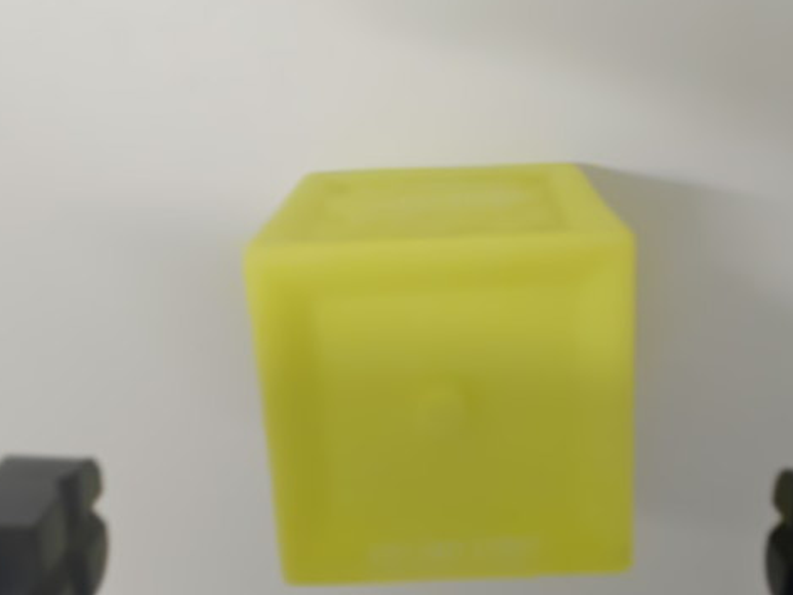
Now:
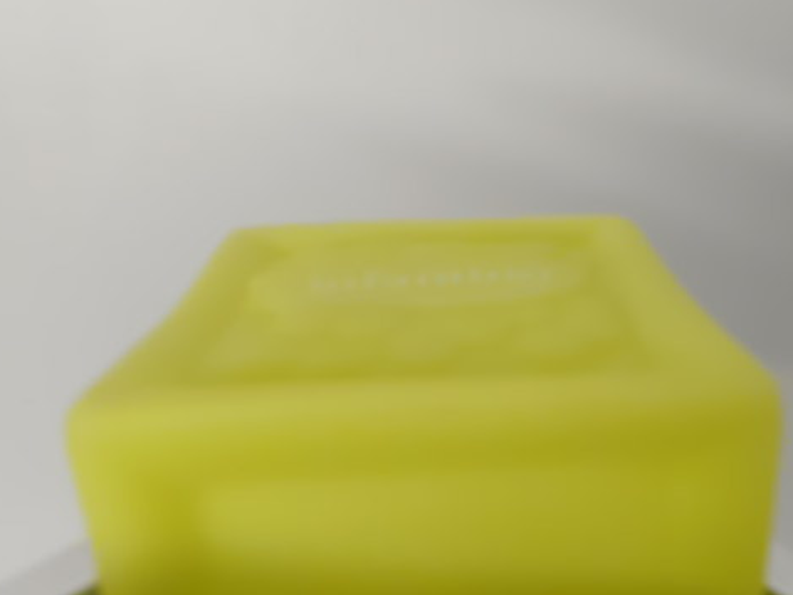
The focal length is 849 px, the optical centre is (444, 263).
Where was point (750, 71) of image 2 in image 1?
out of view
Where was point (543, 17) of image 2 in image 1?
[619, 26]
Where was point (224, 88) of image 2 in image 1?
[52, 157]
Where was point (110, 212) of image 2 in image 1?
out of view
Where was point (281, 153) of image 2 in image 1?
[159, 267]
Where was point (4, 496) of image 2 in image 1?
out of view
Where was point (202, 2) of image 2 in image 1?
[3, 6]
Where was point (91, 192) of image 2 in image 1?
out of view
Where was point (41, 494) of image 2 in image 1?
out of view
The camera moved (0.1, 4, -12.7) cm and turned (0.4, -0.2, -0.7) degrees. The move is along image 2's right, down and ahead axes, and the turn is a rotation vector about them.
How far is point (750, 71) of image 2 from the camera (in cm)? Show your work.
In image 1: out of view, so can't triangulate
Depth ≈ 28.8 cm
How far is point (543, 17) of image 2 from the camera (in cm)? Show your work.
In image 1: (619, 26)
Lens distortion: small
With the camera's turn undone = (619, 26) rotated by (-0.4, 0.2, 0.7) degrees = (625, 34)
Disparity in x = 625 - 543 = 82 px
Pixels from centre = 625 - 444 = 181 px
Depth = (focal length * move right - pixels from centre * move ahead) / disparity = (849 * 0.1 - 181 * (-12.7)) / 82 = (84.9 - (-2298.7)) / 82 = 2383.6 / 82 = 29.1 cm
